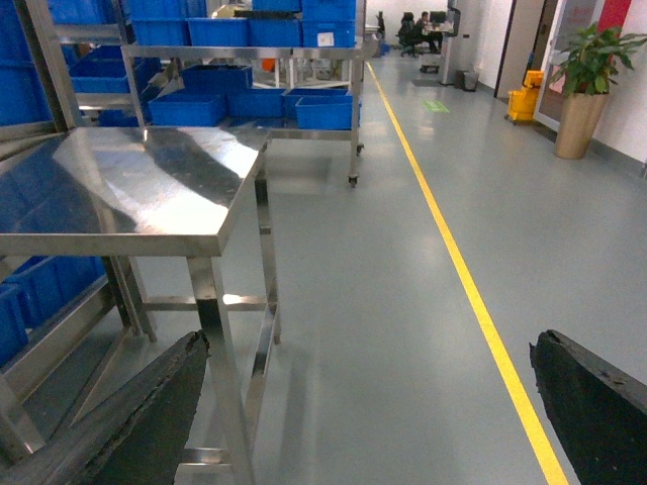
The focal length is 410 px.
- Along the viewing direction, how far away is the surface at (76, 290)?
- It's roughly 131.1 cm from the lens.
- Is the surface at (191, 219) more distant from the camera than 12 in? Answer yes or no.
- Yes.
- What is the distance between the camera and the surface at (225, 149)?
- Close to 95.9 cm.
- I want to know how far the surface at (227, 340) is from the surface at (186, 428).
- Best guess: 65.0 cm.
